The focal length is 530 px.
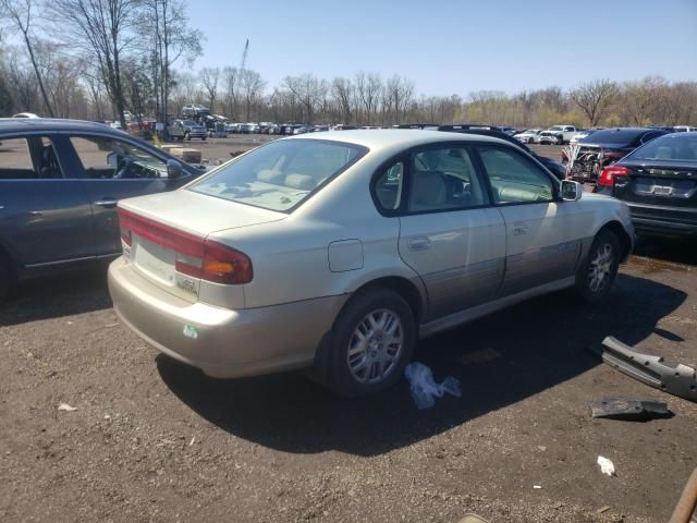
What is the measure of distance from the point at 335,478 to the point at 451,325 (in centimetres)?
157

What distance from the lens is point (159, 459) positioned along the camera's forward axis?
278 cm

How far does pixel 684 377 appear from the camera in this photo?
350 cm

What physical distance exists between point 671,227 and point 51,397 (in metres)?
6.82

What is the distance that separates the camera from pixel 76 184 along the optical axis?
5078mm

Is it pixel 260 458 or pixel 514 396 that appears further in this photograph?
pixel 514 396

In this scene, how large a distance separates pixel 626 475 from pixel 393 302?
1.55 metres

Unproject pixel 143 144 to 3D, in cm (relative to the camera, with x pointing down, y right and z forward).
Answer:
(-125, -219, 568)

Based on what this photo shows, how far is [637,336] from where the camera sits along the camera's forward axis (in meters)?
4.57

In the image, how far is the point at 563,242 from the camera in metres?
4.62

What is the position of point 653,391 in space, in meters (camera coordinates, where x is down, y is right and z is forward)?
(0.90, 2.11, 3.67)

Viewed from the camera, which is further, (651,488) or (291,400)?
(291,400)

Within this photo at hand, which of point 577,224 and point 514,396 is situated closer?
point 514,396

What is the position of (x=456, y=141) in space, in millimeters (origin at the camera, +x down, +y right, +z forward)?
(-901, 812, 3984)

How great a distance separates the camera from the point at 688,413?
3.39 m

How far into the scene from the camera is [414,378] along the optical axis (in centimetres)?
360

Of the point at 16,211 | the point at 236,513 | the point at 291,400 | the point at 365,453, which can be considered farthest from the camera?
the point at 16,211

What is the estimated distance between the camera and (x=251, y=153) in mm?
4246

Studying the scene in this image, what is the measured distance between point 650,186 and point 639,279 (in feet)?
4.46

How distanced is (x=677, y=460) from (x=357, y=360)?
1.84m

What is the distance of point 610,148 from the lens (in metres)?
14.5

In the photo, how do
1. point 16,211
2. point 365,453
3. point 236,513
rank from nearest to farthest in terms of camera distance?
point 236,513
point 365,453
point 16,211

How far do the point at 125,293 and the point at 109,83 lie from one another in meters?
48.9
